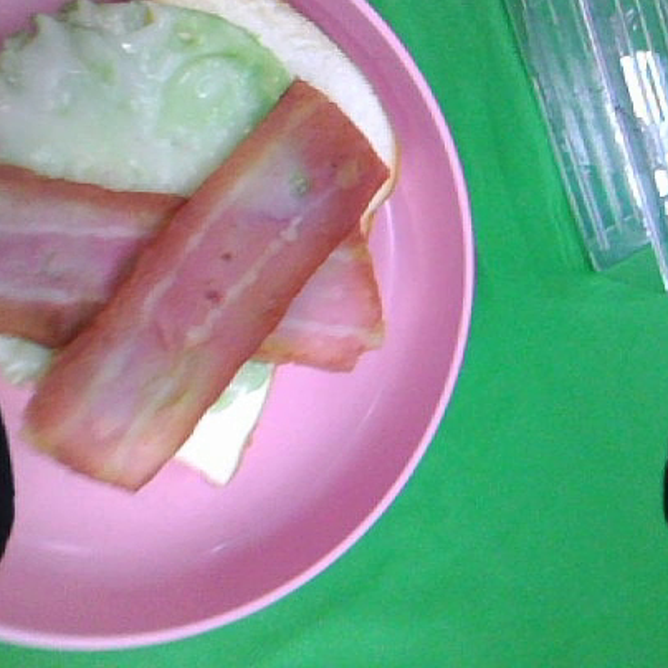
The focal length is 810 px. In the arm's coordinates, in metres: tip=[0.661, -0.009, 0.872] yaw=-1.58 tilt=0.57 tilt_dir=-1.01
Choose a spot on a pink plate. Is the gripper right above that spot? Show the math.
Pink plate: at (104, 567)
Going straight down, the gripper lands at: (127, 324)
Offset right in the picture ≈ 0.000 m
Offset up in the picture ≈ -0.075 m
Picture right, in the arm's axes = (cos(yaw), sin(yaw)) = (cos(-1.58), sin(-1.58)) = (-0.009, -1.000)
Picture up, in the arm's axes = (-sin(yaw), cos(yaw)) = (1.000, -0.009)
Move = offset right · picture right + offset up · picture up = 0.000 · (-0.009, -1.000) + (-0.075) · (1.000, -0.009) = (-0.075, 0.001) m
Target = tip + move = (0.661, -0.009) + (-0.075, 0.001) = (0.586, -0.008) m
Length of the move = √((-0.075)² + 0.001²) = 0.075 m
Lined up (within 0.02 m)? 0.075 ≥ 0.02, so no
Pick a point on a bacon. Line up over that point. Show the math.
Bacon: at (123, 394)
Going straight down, the gripper lands at: (127, 324)
Offset right in the picture ≈ -0.001 m
Offset up in the picture ≈ -0.019 m
Picture right, in the arm's axes = (cos(yaw), sin(yaw)) = (cos(-1.58), sin(-1.58)) = (-0.009, -1.000)
Picture up, in the arm's axes = (-sin(yaw), cos(yaw)) = (1.000, -0.009)
Move = offset right · picture right + offset up · picture up = -0.001 · (-0.009, -1.000) + (-0.019) · (1.000, -0.009) = (-0.019, 0.001) m
Target = tip + move = (0.661, -0.009) + (-0.019, 0.001) = (0.642, -0.008) m
Length of the move = √((-0.019)² + 0.001²) = 0.019 m
Lined up before moving (within 0.02 m)? 0.019 < 0.02, so yes
